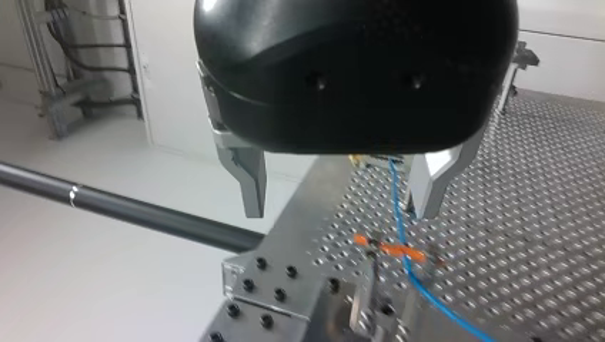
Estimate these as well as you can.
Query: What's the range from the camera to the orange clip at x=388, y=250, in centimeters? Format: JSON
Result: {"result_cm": 44.3}
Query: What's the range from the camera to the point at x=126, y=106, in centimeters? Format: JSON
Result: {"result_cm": 213.3}
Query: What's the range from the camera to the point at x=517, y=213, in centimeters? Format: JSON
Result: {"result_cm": 51.5}
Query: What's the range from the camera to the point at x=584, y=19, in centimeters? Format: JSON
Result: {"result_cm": 117.5}
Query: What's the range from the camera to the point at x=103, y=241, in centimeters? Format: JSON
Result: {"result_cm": 144.8}
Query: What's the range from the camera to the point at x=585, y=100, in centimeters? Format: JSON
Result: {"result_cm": 86.2}
